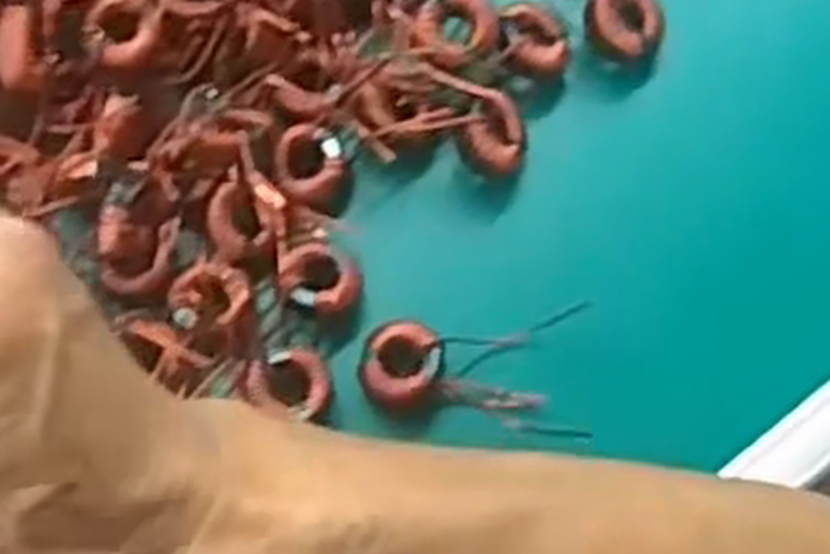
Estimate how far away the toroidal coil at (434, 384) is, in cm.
41.7
